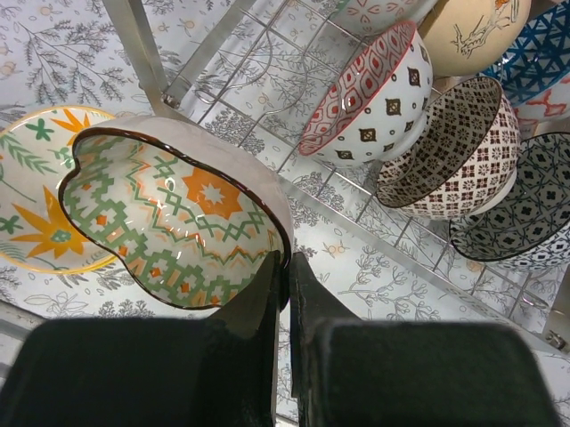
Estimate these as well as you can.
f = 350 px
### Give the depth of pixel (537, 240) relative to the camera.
22.4 centimeters

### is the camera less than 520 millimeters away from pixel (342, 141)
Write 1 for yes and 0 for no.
1

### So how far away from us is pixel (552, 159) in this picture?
22.5 centimeters

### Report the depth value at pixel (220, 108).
33.7 centimeters

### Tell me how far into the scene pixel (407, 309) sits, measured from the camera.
32.6 centimeters

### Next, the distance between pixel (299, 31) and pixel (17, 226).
31.1 centimeters

